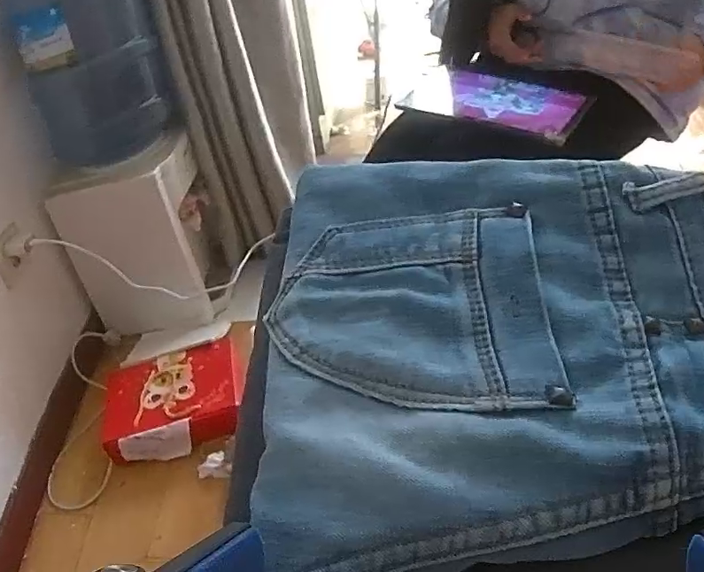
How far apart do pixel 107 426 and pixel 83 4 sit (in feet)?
2.204

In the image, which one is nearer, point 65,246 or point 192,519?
point 192,519

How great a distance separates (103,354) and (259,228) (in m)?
0.391

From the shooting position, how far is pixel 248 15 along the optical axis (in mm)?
1101

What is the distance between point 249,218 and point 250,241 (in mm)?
53

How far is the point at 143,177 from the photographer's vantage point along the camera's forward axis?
1.018 metres

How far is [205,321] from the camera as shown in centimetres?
119.2

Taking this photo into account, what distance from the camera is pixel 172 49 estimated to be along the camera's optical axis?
102.2 centimetres

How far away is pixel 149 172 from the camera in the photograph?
101.9 centimetres

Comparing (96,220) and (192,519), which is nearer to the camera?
(192,519)

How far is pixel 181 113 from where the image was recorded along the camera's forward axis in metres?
1.096

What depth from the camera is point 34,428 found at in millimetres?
1026

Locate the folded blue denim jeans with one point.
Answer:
(519, 361)

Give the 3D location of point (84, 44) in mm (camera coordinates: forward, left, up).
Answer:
(958, 438, 391)

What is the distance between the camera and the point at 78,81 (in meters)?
0.984

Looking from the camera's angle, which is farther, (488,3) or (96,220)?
(96,220)

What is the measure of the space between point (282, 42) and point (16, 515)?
0.916 meters

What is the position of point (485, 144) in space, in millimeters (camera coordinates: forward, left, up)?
(795, -159, 176)
